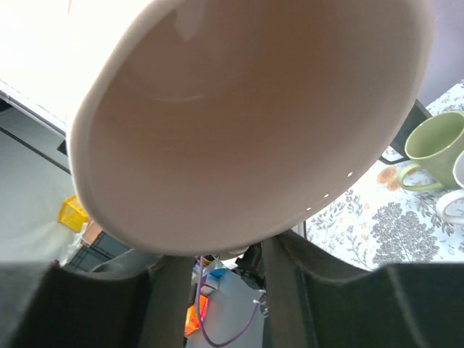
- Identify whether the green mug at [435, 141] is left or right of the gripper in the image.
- Going by the photo, right.
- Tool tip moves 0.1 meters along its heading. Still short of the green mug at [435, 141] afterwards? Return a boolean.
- True
